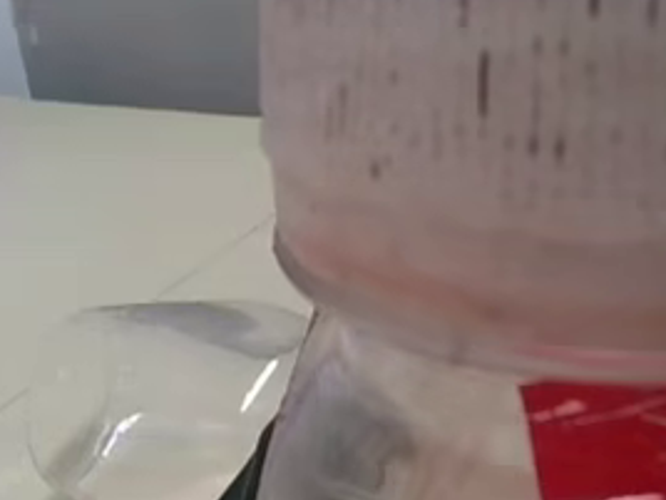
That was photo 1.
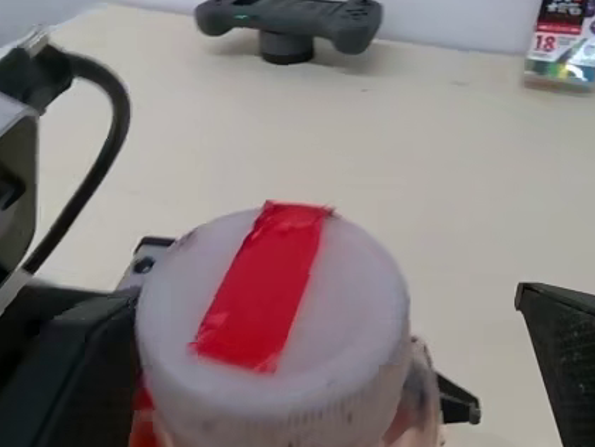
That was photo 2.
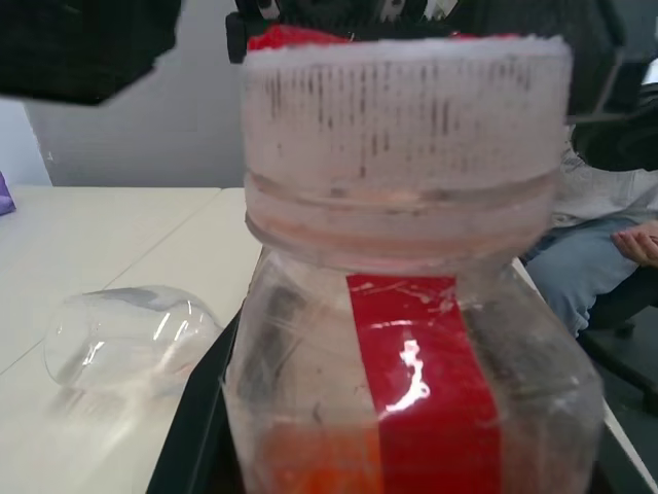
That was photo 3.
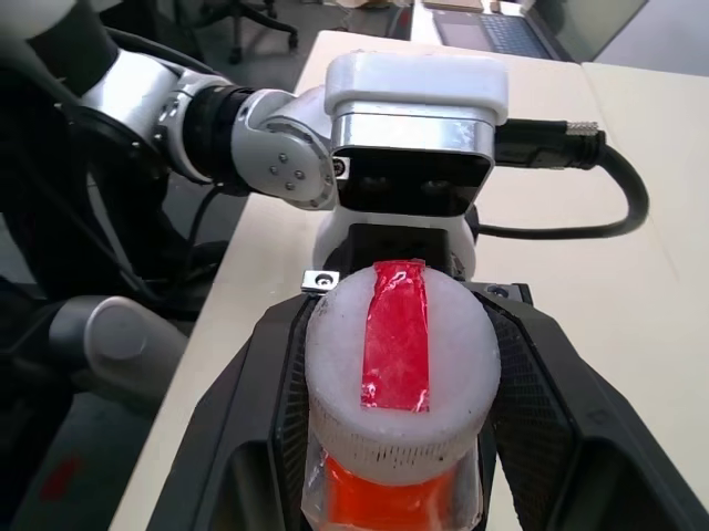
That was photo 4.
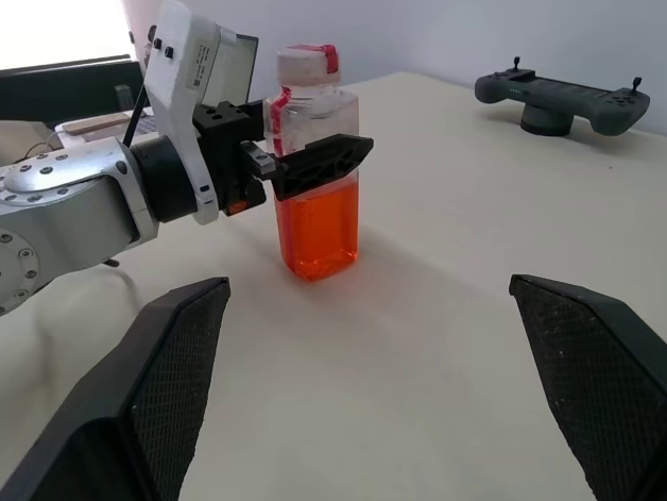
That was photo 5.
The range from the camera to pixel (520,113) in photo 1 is 6.1 cm.
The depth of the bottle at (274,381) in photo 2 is 7.2 cm.
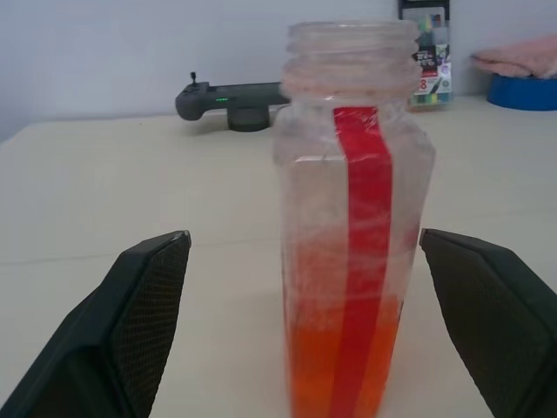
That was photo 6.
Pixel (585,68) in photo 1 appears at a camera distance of 5.9 cm.
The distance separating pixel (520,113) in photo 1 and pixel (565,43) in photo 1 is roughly 0.5 cm.
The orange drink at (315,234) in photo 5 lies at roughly 30.9 cm from the camera.
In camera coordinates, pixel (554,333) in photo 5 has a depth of 8.5 cm.
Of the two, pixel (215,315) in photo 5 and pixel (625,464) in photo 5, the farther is pixel (215,315) in photo 5.
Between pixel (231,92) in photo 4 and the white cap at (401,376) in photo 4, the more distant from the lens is pixel (231,92) in photo 4.
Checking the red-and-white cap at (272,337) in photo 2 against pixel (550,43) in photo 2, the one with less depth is the red-and-white cap at (272,337) in photo 2.
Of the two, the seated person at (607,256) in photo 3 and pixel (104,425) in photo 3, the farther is the seated person at (607,256) in photo 3.
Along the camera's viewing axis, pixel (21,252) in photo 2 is 12.2 cm out.
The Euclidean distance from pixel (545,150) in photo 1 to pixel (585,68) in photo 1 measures 0.6 cm.
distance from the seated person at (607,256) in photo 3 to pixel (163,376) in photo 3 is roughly 95.0 cm
